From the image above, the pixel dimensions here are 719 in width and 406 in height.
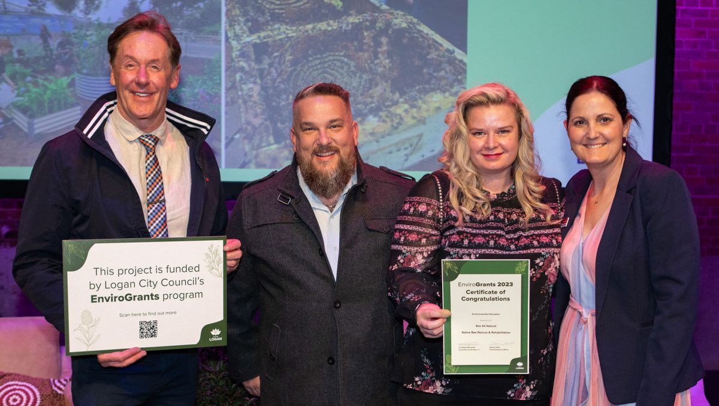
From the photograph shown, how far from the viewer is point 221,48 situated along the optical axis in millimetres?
4109

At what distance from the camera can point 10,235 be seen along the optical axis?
4.82 m

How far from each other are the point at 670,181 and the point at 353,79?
7.72 ft

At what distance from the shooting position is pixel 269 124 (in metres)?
4.18

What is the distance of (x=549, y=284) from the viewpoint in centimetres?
230

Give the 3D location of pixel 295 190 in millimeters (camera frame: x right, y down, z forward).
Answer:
(-252, -51, 2570)

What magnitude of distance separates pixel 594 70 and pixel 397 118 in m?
1.29

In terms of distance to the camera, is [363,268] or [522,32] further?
[522,32]

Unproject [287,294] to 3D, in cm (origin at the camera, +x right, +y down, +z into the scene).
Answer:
(-28, 35, 250)

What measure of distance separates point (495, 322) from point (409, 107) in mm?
2290

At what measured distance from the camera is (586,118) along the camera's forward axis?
241 cm

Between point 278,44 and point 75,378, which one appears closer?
point 75,378

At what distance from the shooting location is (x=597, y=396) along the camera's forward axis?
235cm

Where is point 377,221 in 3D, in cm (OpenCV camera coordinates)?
(7, 7, 254)

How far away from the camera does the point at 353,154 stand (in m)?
2.63

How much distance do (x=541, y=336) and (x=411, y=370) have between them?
18.6 inches

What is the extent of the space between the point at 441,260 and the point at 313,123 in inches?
29.7

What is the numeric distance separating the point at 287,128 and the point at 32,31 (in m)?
1.70

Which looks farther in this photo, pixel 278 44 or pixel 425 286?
pixel 278 44

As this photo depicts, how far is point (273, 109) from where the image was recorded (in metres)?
4.17

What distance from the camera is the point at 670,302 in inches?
85.4
